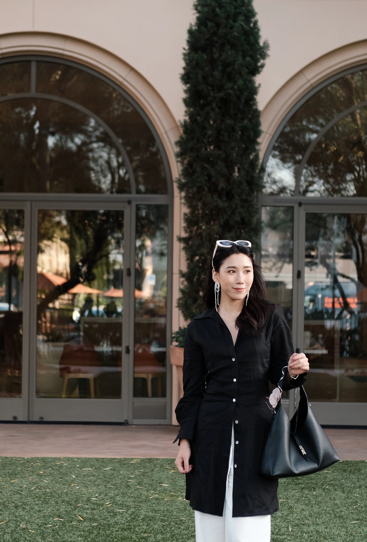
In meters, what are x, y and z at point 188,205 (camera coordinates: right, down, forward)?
(0.06, -0.78, 8.96)

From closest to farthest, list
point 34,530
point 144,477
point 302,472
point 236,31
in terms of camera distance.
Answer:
1. point 302,472
2. point 34,530
3. point 144,477
4. point 236,31

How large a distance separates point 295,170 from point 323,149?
433mm

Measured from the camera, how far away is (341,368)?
9.41 metres

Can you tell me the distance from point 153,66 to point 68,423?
459 centimetres

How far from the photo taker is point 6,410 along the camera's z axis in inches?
378

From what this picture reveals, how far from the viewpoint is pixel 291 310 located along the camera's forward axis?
9389mm

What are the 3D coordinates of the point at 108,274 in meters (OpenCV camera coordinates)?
(-0.95, 0.04, 9.55)

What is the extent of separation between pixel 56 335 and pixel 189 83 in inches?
140

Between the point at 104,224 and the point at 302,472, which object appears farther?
the point at 104,224

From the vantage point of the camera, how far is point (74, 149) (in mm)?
9579

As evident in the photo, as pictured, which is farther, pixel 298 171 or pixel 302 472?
pixel 298 171

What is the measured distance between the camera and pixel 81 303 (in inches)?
377

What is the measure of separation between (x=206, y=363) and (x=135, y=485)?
10.8 ft

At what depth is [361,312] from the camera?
9422mm

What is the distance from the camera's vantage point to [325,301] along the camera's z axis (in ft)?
30.8

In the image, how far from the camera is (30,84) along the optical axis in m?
9.60

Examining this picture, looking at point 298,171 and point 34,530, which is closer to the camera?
point 34,530

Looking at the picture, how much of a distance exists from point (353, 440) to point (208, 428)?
5.65m

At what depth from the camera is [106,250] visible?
9.56 meters

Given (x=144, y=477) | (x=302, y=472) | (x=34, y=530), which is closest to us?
(x=302, y=472)

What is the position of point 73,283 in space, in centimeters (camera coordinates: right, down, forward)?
(-140, 16, 959)

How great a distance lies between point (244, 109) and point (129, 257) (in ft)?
7.67
